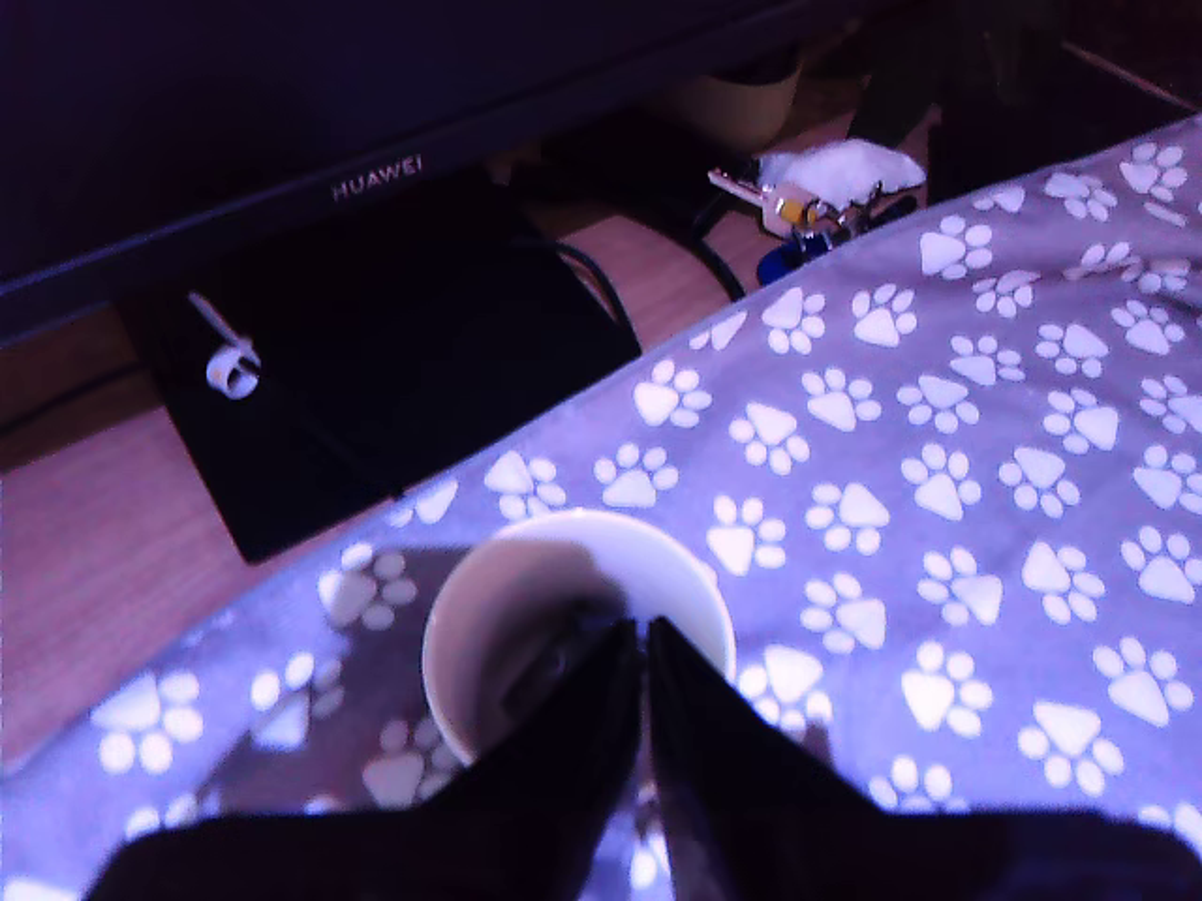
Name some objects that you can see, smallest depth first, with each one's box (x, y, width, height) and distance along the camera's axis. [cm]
1. black Huawei monitor: [0, 0, 879, 345]; 21.3 cm
2. white cup: [423, 509, 311, 255]; 26.0 cm
3. white crumpled tissue: [759, 139, 167, 73]; 42.3 cm
4. black cable: [511, 163, 235, 139]; 42.7 cm
5. beige plant pot: [648, 62, 154, 92]; 43.3 cm

